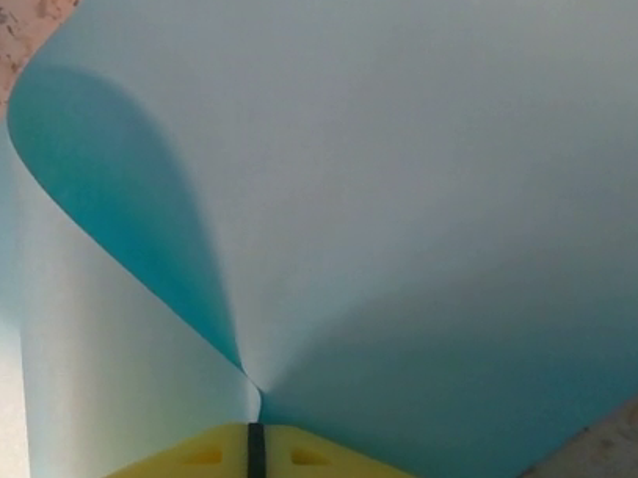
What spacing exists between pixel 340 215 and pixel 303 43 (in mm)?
25

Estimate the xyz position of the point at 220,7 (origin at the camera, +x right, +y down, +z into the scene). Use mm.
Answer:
(-15, -34, 90)

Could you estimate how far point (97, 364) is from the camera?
0.102m

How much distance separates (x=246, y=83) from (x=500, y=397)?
5.6 centimetres

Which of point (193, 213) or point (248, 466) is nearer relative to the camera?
point (248, 466)

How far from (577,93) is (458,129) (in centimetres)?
1.4

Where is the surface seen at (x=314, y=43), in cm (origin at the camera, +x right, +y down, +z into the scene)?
(-0.1, -2.7, 8.6)

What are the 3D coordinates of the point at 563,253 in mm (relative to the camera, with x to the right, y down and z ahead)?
(30, 2, 80)

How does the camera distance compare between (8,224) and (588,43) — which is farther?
(8,224)

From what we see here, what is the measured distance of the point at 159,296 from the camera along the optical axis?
0.098 m

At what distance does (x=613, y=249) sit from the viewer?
3.10 inches

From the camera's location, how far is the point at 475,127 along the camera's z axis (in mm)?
81

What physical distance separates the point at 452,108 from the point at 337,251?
25mm

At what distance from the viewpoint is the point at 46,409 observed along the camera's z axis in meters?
0.107

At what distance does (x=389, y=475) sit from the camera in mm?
74

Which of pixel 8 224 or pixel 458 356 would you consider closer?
pixel 458 356

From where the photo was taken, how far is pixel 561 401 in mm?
83

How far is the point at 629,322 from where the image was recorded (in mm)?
79

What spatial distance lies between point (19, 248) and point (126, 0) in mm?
47

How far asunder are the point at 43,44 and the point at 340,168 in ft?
0.185

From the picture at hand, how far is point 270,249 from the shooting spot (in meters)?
0.092
